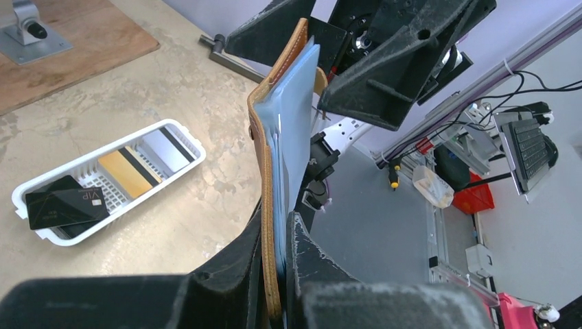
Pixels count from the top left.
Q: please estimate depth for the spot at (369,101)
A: I'd estimate 0.196 m.
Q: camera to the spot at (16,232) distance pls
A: 0.386 m.
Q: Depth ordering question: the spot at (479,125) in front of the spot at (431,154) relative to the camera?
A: Yes
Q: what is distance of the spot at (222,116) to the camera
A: Close to 0.693 m.
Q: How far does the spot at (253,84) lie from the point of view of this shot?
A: I'd estimate 0.816 m.
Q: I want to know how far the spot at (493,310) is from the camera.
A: Its depth is about 0.829 m.
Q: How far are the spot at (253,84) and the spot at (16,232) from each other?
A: Roughly 0.590 m.
